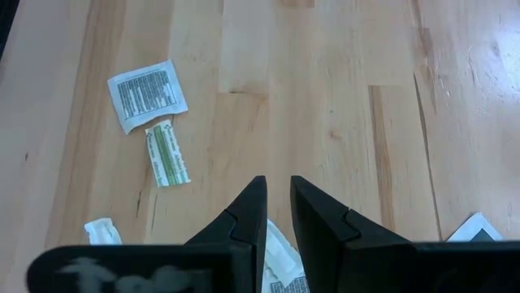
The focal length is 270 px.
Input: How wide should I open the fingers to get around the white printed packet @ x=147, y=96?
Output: 5.4 cm
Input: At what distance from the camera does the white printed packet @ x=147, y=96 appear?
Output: 21.8 cm
